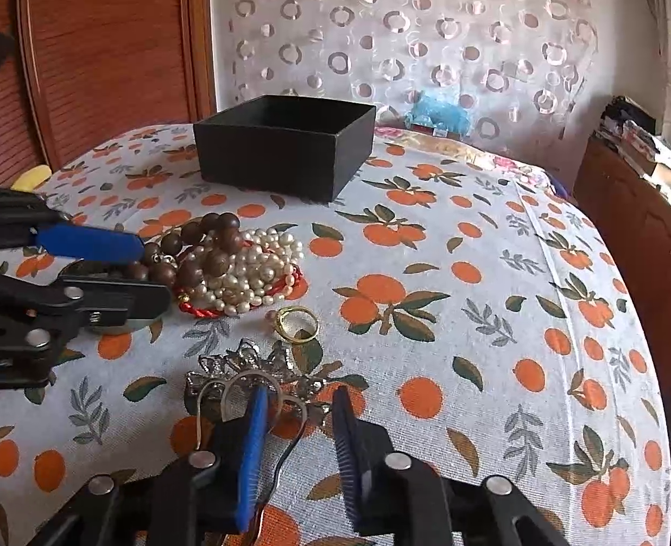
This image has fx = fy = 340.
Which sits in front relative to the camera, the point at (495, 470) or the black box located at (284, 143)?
The point at (495, 470) is closer to the camera.

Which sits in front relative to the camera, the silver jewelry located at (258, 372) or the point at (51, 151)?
The silver jewelry located at (258, 372) is closer to the camera.

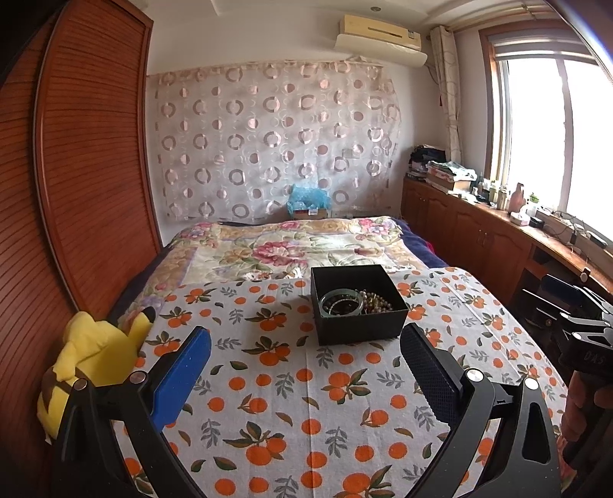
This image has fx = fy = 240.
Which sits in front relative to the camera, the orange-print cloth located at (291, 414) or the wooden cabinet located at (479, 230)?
The orange-print cloth is closer to the camera.

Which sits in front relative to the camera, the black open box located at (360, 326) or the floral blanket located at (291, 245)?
The black open box is closer to the camera.

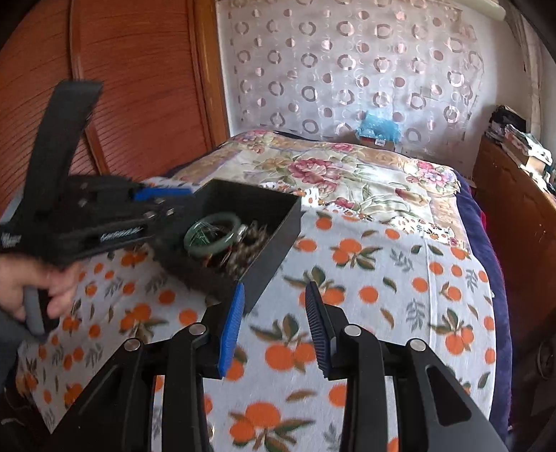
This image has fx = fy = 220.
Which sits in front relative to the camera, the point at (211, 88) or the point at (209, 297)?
The point at (209, 297) is closer to the camera.

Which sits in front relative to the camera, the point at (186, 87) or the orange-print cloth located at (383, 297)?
The orange-print cloth located at (383, 297) is closer to the camera.

